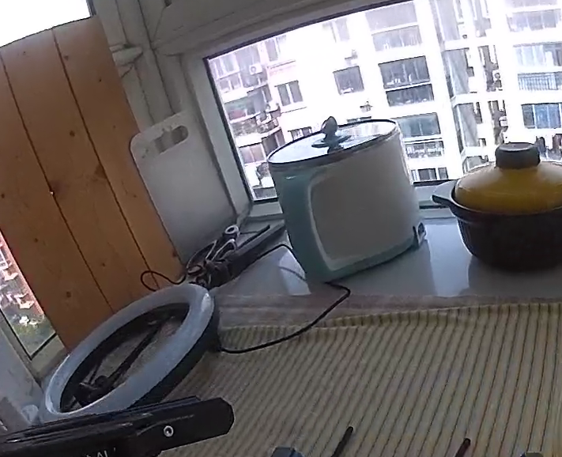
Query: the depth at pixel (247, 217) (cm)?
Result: It's roughly 87.6 centimeters from the lens.
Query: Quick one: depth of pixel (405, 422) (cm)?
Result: The camera is 33.3 centimeters from pixel (405, 422).
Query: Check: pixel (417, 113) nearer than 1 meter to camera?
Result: yep
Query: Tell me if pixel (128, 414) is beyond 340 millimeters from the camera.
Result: nope
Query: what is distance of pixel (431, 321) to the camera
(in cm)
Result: Around 43.4 centimeters.
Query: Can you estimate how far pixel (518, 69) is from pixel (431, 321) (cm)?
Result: Somewhere around 37.9 centimeters.
